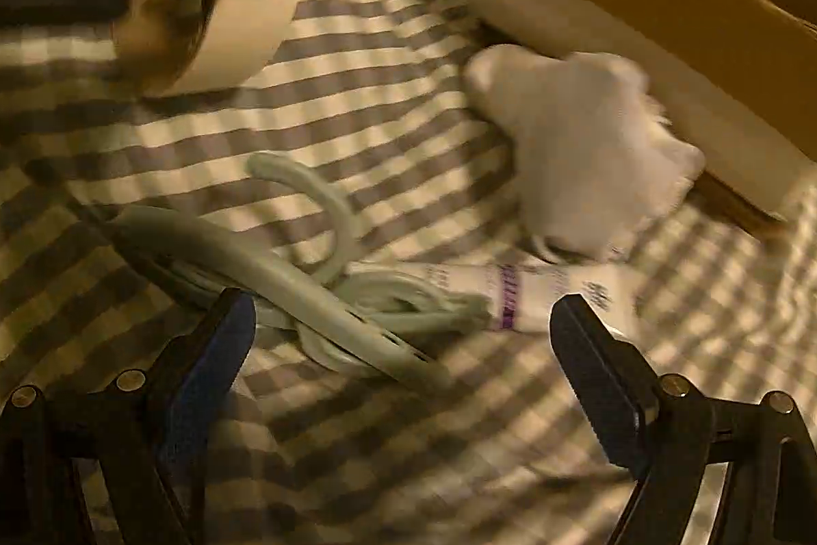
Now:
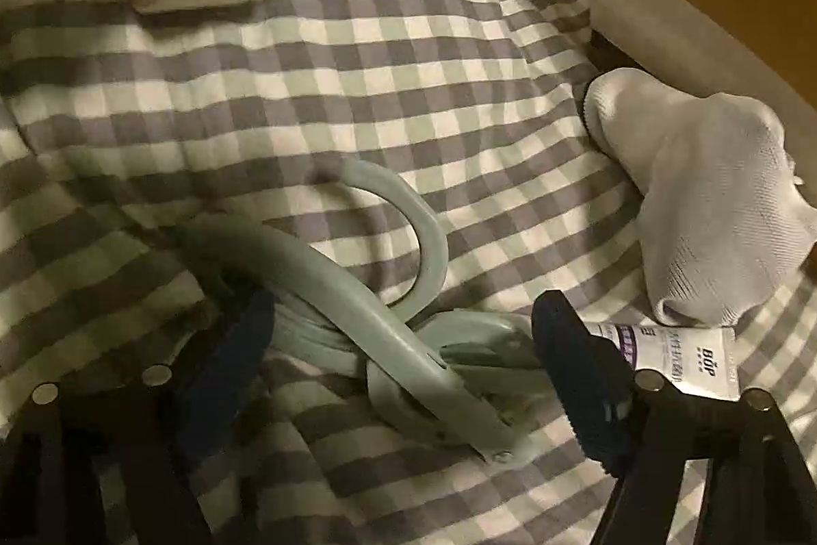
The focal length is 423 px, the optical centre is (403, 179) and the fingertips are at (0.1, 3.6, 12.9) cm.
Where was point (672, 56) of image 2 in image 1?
[545, 29]
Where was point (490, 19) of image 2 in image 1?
[375, 16]
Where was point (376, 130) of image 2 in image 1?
[275, 115]
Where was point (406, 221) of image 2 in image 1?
[309, 197]
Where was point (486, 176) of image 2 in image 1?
[374, 148]
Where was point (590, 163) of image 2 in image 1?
[471, 129]
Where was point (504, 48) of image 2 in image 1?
[387, 39]
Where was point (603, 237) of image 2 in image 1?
[486, 191]
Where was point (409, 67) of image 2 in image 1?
[299, 61]
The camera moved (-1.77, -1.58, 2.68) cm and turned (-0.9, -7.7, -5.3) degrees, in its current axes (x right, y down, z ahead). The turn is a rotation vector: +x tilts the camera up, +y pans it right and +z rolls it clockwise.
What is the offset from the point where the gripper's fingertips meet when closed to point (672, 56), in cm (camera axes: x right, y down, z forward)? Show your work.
Same point in image 1: (545, 29)
Lens distortion: too large to triangulate
Depth: about 16.2 cm
Right of the camera: about 12.6 cm
Down from the camera: about -5.7 cm
From the fingertips = (right, down, depth) - fingertips = (12.6, -5.7, 16.2) - (0.1, 3.6, 12.9) = (12.5, -9.3, 3.3) cm
Between the fingers? no
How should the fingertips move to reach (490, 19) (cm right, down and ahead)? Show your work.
Same point in image 1: (375, 16)
Lens distortion: too large to triangulate
Depth: about 17.3 cm
Right of the camera: about 3.8 cm
Down from the camera: about -7.0 cm
From the fingertips = (right, down, depth) - fingertips = (3.8, -7.0, 17.3) - (0.1, 3.6, 12.9) = (3.7, -10.6, 4.4) cm
Between the fingers? no
